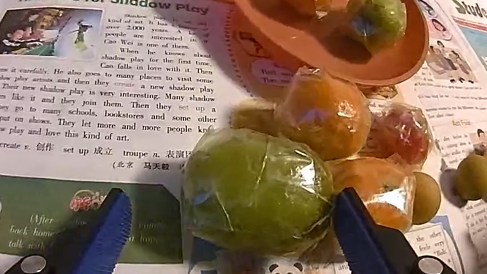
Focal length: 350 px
**Question:** The green fruit near column 257, row 193 width? [meters] No need to be exact. Tell me briefly.
**Answer:** Maybe 0.05 m.

**Question:** How long would a straight line from the green fruit near column 257, row 193 to the newspaper near column 3, row 72 be? [meters] No need to be exact. Tell me briefly.
**Answer:** Approximately 0.13 m.

**Question:** What's the depth to the green fruit near column 257, row 193? [meters] No need to be exact. Tell me briefly.
**Answer:** It's about 0.11 m away.

**Question:** What's the z-distance of the newspaper near column 3, row 72 from the camera? [meters] No need to be exact. Tell me briefly.
**Answer:** Looks like 0.14 m.

